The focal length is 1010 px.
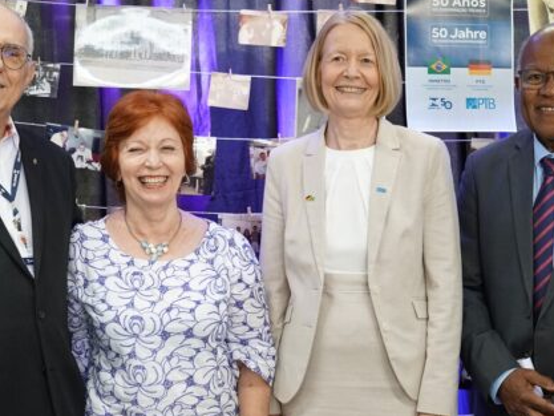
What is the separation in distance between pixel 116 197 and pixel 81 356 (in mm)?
878

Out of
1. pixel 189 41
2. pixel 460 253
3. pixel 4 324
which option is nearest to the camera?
pixel 4 324

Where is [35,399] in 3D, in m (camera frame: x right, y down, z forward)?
(-0.50, 0.40, 2.12)

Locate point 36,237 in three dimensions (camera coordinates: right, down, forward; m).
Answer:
(-0.51, 0.06, 2.19)

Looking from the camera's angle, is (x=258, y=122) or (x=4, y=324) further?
(x=258, y=122)

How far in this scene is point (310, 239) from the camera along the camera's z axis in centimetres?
242

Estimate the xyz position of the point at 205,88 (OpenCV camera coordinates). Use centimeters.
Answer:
(-22, -36, 309)

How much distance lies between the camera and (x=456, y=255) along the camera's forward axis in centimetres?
243

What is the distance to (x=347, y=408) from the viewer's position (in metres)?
2.41

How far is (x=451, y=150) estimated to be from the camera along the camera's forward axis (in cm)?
316

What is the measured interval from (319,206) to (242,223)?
2.26ft

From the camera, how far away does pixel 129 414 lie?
214 centimetres

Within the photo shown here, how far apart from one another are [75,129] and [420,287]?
3.88 feet

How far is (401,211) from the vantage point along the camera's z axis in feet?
7.90

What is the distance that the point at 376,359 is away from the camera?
94.1 inches

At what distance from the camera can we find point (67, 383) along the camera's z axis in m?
2.15

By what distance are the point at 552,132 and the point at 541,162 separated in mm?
81

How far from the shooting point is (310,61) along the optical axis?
2.57 m

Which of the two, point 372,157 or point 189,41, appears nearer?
point 372,157

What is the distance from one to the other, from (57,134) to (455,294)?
1.29 metres

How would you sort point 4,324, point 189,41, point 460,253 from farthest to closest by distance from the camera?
point 189,41, point 460,253, point 4,324

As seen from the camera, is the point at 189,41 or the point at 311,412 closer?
the point at 311,412

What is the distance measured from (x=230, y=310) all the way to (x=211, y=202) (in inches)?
36.5
